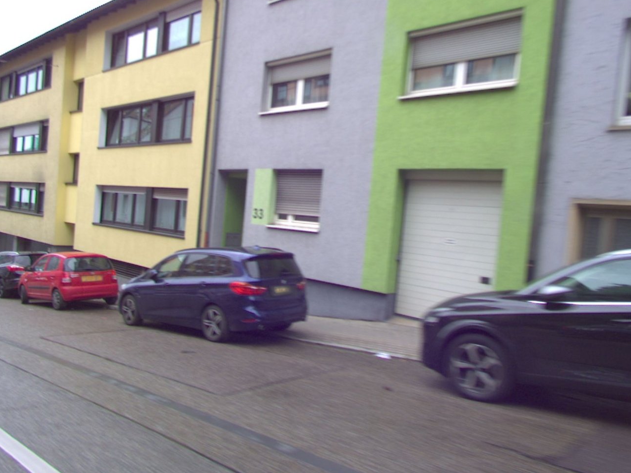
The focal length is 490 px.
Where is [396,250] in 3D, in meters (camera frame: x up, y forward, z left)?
(-0.28, 9.84, -1.61)

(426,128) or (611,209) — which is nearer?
(611,209)

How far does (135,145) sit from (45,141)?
9.10 metres

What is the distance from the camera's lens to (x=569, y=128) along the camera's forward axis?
7.68 meters

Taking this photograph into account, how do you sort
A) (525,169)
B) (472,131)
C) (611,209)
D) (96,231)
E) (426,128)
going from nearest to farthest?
(611,209) → (525,169) → (472,131) → (426,128) → (96,231)

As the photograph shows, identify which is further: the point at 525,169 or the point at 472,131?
the point at 472,131

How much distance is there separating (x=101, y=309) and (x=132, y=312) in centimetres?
292

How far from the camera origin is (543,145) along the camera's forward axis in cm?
793

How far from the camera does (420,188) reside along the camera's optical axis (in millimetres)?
9721

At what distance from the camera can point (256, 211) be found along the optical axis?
12313mm

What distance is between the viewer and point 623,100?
24.1 ft

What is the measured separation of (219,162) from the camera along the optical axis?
13.4 m

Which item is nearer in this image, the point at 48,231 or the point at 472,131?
the point at 472,131

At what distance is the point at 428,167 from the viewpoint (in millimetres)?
9548

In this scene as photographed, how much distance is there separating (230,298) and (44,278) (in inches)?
312

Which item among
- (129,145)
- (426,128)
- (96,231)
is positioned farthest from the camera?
(96,231)

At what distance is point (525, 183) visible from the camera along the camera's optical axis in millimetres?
7987

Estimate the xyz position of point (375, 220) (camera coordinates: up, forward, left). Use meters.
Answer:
(0.32, 9.95, -1.23)

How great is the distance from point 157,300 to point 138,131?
9329mm

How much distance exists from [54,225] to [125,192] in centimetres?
488

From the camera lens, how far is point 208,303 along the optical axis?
8659 mm

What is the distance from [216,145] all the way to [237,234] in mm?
2523

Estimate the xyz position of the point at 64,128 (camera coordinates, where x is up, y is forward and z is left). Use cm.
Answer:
(444, 2066, 1058)
